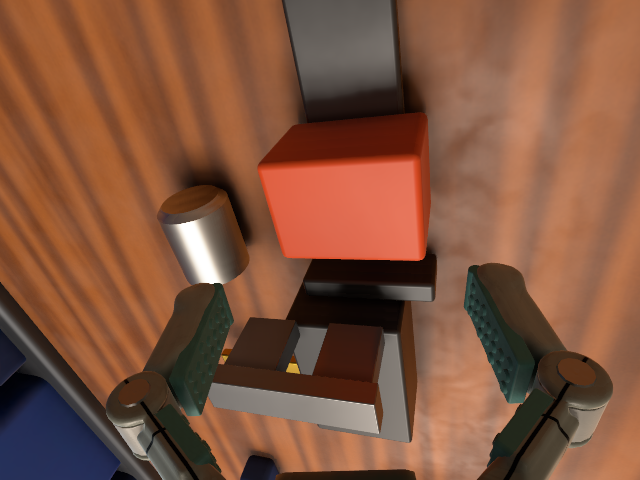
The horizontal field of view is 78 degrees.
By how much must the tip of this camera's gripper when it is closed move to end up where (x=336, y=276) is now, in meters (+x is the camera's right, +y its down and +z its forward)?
(0.004, 0.010, 0.155)

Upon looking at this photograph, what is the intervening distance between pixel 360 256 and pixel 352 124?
72 mm

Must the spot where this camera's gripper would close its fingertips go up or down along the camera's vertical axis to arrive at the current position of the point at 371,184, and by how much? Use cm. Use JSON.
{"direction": "up", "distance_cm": 4.1}

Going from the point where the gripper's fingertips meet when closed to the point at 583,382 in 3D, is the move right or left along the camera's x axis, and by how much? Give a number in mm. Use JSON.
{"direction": "right", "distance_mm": 43}

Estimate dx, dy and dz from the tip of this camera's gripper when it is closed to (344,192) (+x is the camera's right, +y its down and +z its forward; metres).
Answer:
(0.005, -0.038, 0.071)

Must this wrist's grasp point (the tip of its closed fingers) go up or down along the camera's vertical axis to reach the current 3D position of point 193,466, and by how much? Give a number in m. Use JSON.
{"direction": "down", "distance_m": 0.026}

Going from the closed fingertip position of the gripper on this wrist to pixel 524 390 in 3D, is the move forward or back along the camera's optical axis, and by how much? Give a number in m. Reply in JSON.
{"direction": "back", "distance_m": 0.031}

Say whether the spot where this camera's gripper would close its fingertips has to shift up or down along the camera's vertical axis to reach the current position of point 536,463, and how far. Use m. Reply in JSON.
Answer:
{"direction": "down", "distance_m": 0.023}

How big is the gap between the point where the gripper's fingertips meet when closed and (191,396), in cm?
5.0

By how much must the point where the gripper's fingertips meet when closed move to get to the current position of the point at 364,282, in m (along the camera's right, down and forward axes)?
(0.022, 0.013, 0.145)

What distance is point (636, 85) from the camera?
189mm

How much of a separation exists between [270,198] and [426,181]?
0.081m

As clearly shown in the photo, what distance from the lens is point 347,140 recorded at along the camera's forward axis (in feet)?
0.649

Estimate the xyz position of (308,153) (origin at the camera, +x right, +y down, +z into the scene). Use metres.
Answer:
(-0.006, -0.042, 0.193)

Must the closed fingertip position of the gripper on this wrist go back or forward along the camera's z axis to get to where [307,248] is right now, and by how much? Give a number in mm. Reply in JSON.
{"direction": "forward", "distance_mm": 98}

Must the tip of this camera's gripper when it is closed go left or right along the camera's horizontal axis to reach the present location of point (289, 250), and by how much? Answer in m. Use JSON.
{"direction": "left", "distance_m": 0.024}

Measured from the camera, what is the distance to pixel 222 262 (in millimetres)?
279

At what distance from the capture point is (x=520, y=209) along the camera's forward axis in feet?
0.791

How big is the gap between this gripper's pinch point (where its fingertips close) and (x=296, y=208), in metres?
0.092

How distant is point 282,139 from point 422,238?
9.2cm
